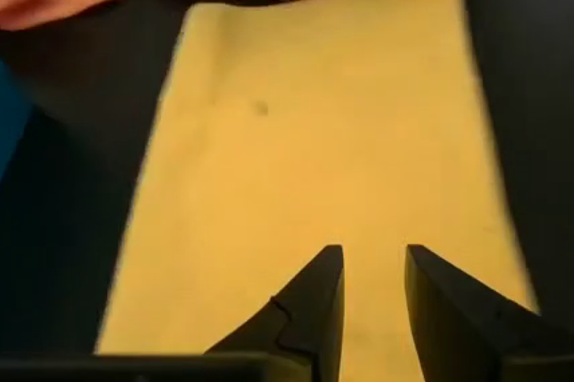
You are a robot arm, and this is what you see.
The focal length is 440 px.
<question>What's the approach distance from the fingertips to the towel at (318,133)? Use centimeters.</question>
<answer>17.0</answer>
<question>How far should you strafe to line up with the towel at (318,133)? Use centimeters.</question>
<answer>left by 2.2</answer>
